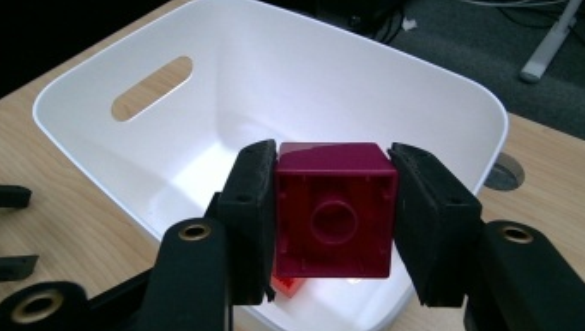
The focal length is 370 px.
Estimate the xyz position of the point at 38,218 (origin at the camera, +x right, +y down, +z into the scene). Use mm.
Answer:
(-246, 52, 366)

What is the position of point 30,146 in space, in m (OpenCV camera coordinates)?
(-0.299, -0.021, 0.429)

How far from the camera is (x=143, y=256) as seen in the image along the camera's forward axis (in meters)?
0.33

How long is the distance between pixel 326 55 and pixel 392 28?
1516mm

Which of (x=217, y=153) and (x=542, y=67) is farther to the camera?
(x=542, y=67)

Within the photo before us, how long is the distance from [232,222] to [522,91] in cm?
156.2

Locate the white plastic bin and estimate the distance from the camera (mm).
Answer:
(91, 84), 273 mm

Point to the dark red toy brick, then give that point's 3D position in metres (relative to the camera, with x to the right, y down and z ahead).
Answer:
(335, 210), at (0.012, 0.012, 0.100)

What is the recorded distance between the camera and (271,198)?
0.302 ft

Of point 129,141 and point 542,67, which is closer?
point 129,141

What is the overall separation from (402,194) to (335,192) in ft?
0.06

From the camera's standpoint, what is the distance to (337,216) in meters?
0.10

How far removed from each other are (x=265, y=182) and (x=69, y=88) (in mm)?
236

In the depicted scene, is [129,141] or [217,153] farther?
[217,153]

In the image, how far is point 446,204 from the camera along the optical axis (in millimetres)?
74

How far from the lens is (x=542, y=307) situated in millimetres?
53

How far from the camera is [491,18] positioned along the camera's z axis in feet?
5.41

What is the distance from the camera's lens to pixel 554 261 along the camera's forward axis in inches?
2.49

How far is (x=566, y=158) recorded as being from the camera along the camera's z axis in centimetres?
35.7
